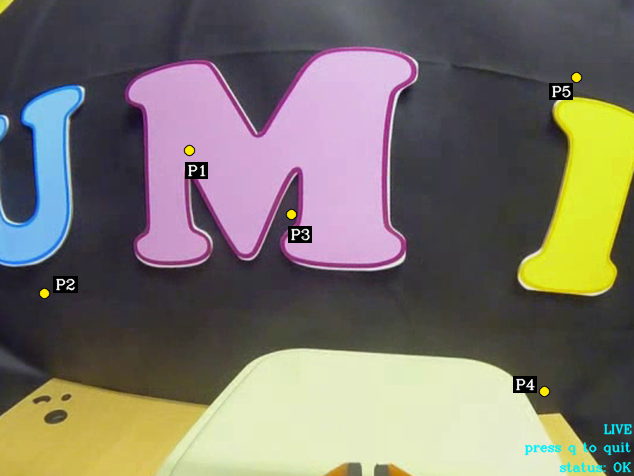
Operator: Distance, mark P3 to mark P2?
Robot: Around 0.477 m, point to point.
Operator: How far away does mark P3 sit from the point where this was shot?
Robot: It's roughly 0.445 m from the lens.
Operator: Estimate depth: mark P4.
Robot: The camera is 0.486 m from mark P4.
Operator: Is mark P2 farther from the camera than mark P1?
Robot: Yep
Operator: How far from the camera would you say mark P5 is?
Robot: Close to 0.343 m.
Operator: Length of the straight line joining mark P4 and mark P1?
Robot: 0.660 m or so.
